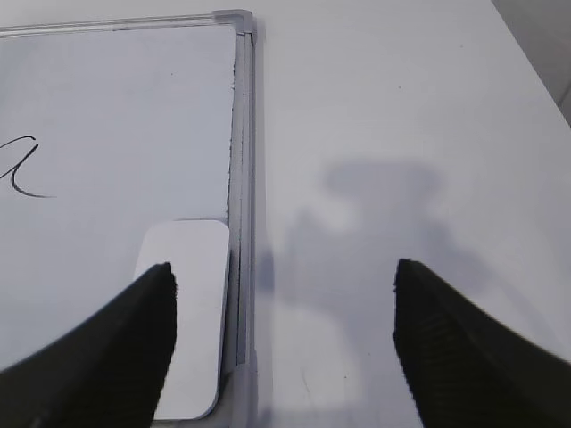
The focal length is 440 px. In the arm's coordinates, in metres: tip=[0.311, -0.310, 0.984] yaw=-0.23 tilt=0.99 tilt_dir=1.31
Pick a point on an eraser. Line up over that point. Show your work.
Eraser: at (192, 312)
Spot straight below the gripper: (267, 398)
Offset right in the picture ≈ -0.047 m
Offset up in the picture ≈ 0.043 m
Picture right, in the arm's axes = (cos(yaw), sin(yaw)) = (cos(-0.23), sin(-0.23)) = (0.974, -0.228)
Picture up, in the arm's axes = (-sin(yaw), cos(yaw)) = (0.228, 0.974)
Move = offset right × picture right + offset up × picture up = -0.047 × (0.974, -0.228) + 0.043 × (0.228, 0.974) = (-0.036, 0.053) m
Goal = tip + move = (0.311, -0.310) + (-0.036, 0.053) = (0.275, -0.257) m
Length of the move = √((-0.036)² + 0.053²) = 0.064 m
Lined up before moving (within 0.02 m)? 0.064 ≥ 0.02, so no
